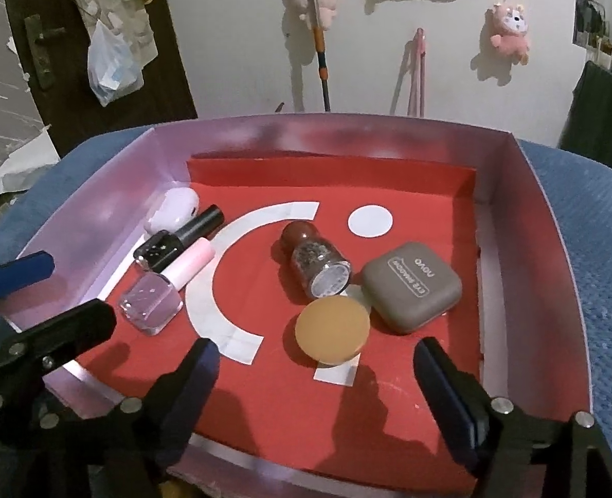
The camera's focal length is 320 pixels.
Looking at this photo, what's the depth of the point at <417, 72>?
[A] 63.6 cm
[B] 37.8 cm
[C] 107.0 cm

C

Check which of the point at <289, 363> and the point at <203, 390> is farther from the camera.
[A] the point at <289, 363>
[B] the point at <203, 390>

A

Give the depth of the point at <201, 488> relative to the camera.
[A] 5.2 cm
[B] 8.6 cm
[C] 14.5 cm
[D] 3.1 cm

B

